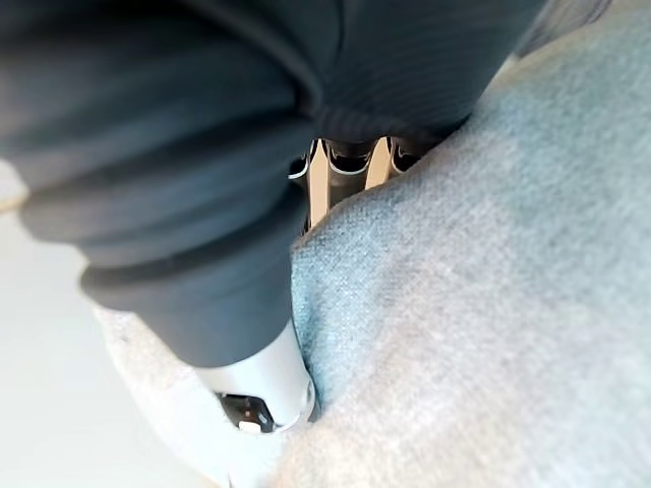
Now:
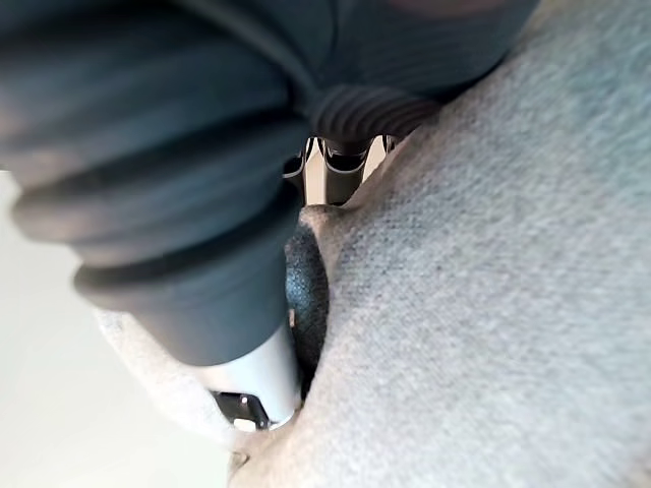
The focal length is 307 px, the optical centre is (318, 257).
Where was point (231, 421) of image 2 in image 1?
on the gripper
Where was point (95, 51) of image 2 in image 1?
on the gripper
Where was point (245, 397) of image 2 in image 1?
moved
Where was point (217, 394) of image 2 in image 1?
on the gripper
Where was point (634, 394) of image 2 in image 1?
out of view
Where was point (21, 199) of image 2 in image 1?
on the gripper
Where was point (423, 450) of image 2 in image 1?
out of view
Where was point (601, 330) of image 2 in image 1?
out of view
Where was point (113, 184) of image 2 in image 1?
on the gripper
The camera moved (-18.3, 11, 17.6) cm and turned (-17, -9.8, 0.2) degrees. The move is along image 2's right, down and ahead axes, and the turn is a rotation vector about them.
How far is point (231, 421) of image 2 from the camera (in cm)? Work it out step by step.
Match in image 1: it moves with the camera, so can't triangulate
Depth ≈ 8.8 cm
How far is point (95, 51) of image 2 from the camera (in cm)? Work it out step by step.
Match in image 1: it moves with the camera, so can't triangulate
Depth ≈ 3.5 cm
